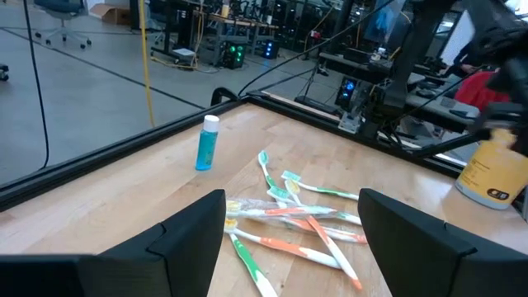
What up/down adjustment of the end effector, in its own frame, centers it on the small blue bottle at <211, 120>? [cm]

4.1 centimeters down

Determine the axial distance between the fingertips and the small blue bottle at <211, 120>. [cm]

30.6 centimeters

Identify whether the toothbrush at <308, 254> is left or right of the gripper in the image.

Right

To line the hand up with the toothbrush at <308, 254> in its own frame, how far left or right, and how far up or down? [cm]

4.2 centimeters right, 17.5 centimeters down

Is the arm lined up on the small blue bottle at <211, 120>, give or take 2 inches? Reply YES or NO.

NO

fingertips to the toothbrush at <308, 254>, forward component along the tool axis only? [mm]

168 millimeters

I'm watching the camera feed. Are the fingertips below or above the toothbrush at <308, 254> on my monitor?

Above

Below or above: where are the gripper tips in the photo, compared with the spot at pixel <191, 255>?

Above

